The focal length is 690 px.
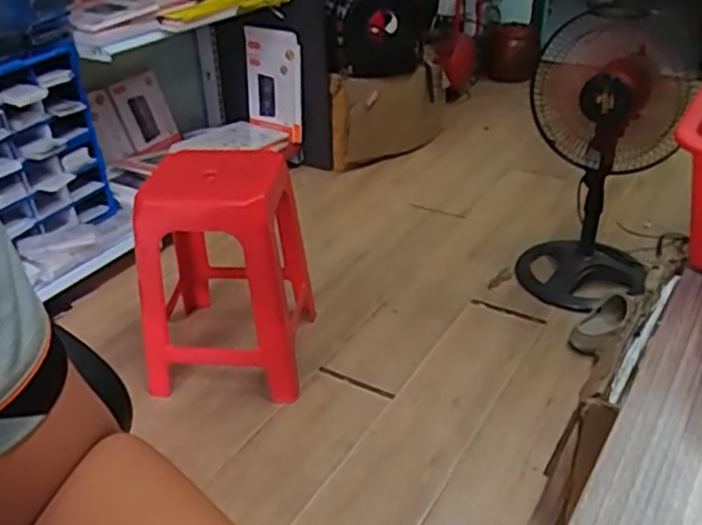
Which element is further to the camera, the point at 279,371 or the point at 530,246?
the point at 530,246

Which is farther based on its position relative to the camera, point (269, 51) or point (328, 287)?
point (269, 51)

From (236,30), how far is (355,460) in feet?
5.21

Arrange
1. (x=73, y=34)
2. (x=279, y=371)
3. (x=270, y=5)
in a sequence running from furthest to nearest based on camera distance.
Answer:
(x=270, y=5) > (x=73, y=34) > (x=279, y=371)

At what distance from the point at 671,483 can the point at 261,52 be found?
7.077 ft

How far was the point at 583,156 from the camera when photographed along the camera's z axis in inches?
58.98

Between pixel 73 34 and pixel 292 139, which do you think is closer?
pixel 73 34

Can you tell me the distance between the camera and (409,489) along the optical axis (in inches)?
48.00

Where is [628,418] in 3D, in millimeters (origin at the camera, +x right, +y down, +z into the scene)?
(139, 78, 346)

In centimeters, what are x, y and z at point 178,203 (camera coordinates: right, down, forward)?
(-33.1, -11.4, 132.0)

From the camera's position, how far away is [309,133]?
2311 mm

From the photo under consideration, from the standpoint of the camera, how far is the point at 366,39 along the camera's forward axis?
2.11m

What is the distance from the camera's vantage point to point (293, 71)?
88.00 inches

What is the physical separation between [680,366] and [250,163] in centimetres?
102.1

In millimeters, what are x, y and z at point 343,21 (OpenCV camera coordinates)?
(-24, -736, 2101)

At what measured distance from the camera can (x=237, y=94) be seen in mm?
2388

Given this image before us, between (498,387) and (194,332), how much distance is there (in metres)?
0.75

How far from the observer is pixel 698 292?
0.43 meters

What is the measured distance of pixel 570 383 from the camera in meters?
1.42

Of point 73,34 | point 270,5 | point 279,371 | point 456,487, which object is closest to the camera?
point 456,487

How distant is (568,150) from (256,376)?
84.8cm

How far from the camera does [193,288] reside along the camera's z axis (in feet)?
5.55

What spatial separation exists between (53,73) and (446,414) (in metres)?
1.18
